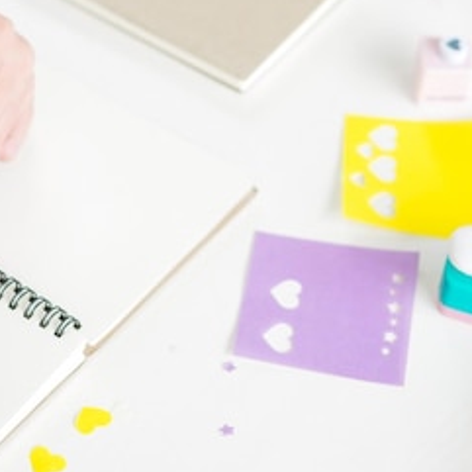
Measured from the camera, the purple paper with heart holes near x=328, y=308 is 41.0 in away.
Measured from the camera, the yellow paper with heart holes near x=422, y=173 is 43.4 in away.
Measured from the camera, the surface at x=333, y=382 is 39.9 in away.
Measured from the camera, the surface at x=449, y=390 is 39.7 in away.
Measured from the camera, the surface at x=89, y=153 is 43.4 in away.
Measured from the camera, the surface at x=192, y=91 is 45.4 in away.
